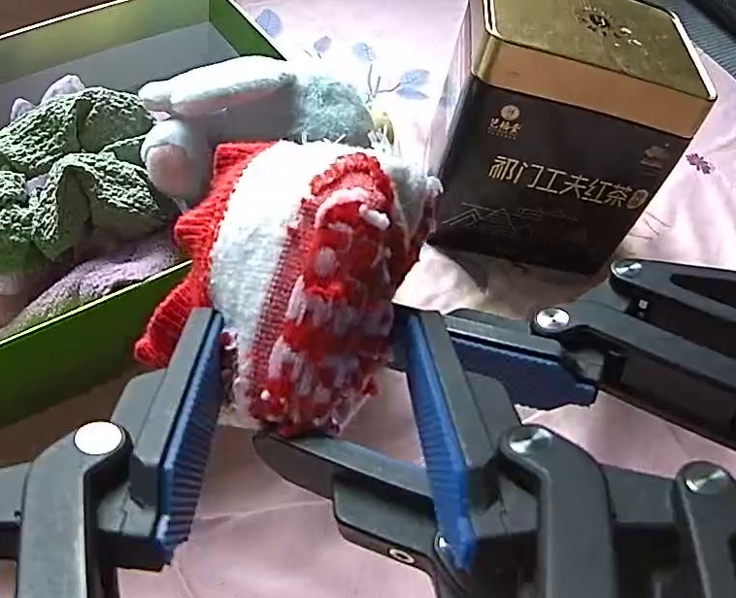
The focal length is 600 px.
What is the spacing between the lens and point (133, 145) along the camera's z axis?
24.7 centimetres

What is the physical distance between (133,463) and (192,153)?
0.578 feet

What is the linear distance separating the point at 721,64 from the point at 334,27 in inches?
20.39

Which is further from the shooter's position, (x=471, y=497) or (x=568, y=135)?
(x=568, y=135)

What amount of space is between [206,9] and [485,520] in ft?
1.236

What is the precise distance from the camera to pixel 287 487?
0.847 feet

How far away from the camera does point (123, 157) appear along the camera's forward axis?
9.67 inches

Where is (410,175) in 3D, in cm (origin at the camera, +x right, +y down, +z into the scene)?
(0.9, -2.7, 12.9)

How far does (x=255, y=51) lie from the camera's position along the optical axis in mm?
330

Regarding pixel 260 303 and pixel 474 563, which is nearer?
pixel 474 563

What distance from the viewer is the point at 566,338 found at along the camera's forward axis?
12.8 centimetres

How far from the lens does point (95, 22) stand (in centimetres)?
31.0

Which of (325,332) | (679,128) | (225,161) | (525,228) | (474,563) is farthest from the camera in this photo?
(525,228)

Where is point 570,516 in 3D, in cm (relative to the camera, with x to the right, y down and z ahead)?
(2.6, 2.9, 7.0)

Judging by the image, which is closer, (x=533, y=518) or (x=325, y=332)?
(x=533, y=518)

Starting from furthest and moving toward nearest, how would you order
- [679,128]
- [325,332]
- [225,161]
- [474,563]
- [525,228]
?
[525,228]
[679,128]
[225,161]
[325,332]
[474,563]

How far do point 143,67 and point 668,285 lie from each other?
355 mm

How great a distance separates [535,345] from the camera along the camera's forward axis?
12.5cm

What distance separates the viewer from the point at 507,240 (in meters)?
0.339

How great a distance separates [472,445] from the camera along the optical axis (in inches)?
3.31

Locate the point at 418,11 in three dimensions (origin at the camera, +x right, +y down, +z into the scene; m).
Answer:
(0.048, -0.253, 0.483)

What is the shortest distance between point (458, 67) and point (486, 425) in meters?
0.246

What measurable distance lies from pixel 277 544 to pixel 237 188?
180 mm
